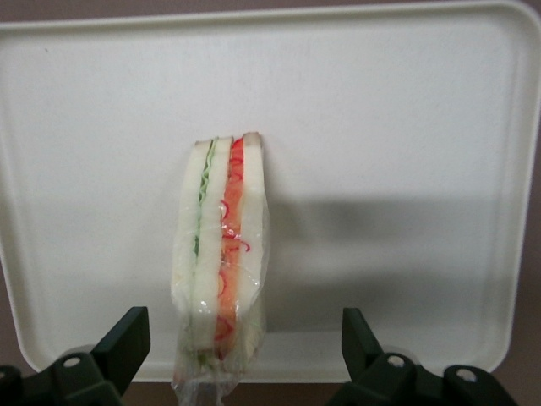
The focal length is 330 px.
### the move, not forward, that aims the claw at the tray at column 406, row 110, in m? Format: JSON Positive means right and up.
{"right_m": 0.103, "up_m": 0.107}

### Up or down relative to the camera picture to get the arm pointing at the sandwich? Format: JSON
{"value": "up"}

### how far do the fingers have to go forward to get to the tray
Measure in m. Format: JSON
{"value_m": 0.076}

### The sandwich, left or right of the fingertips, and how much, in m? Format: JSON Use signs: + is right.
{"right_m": -0.016}

